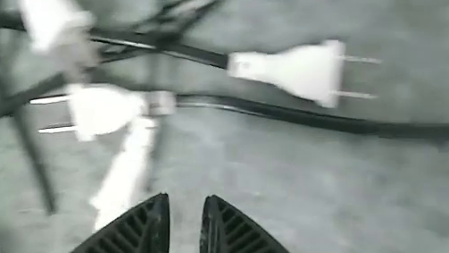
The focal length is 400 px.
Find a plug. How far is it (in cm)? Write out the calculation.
Location: (307, 71)
Opposite edges: (295, 95), (312, 44)
Span in the image = √((312 - 295)² + (95 - 44)²) = 54 px
Physical span ≈ 2.1 cm
Distance = focal length · physical span / span in the image = 400 · 2.1 / 54 = 15.6 cm
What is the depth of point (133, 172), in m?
0.185
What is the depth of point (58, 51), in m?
0.178
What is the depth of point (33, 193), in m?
0.197
